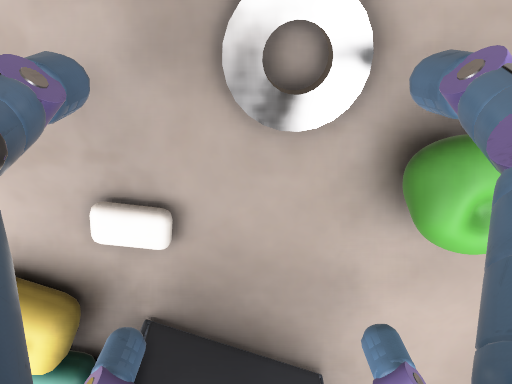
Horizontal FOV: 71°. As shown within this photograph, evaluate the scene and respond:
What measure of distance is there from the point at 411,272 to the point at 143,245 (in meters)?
0.17

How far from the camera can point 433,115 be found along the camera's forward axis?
0.18m

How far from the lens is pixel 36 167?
0.632 feet

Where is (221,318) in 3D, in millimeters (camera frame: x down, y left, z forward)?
(87, 24, 247)

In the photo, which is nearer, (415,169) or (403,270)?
(415,169)

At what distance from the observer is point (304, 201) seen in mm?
206

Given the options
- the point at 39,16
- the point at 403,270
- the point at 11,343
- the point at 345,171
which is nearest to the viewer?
the point at 11,343

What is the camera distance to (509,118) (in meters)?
0.08

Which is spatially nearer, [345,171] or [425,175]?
[425,175]

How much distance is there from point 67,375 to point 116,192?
13.4 cm

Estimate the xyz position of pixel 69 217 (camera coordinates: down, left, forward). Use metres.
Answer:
(0.015, 0.108, 0.207)

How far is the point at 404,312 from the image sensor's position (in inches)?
9.80

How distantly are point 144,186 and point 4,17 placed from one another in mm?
98

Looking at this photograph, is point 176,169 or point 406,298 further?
point 406,298

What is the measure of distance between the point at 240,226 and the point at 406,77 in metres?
0.12

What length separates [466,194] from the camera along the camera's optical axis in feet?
0.51

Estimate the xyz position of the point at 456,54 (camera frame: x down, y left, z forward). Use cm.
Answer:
(-4.6, -6.7, 12.0)

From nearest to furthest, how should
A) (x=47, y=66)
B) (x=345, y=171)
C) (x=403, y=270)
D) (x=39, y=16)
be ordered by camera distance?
(x=47, y=66) < (x=39, y=16) < (x=345, y=171) < (x=403, y=270)

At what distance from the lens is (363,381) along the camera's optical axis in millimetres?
282

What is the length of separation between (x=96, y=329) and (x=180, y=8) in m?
0.21

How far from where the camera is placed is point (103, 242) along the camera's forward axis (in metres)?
0.20

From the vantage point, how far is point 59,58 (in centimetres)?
12.5

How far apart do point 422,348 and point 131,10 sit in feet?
0.94
